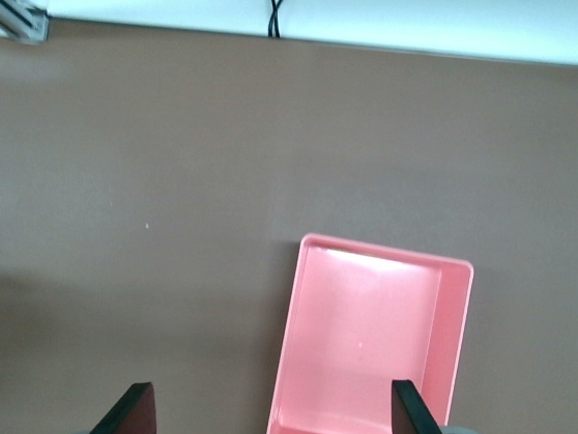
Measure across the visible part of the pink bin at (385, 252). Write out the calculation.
Real span ≈ 25.5 cm
Opposite edges: (282, 347), (454, 378)
Span in the image = √((454 − 282)² + (378 − 347)²) = 175 px
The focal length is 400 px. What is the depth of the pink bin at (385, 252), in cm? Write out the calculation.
Distance from the camera = focal length × real span ÷ span in the image = 400 × 25.5 ÷ 175 = 58.3 cm
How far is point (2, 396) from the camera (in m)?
0.658
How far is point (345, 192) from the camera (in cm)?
65.1
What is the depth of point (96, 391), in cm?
65.4
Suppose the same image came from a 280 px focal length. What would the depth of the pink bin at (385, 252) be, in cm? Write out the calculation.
Distance from the camera = focal length × real span ÷ span in the image = 280 × 25.5 ÷ 175 = 40.8 cm
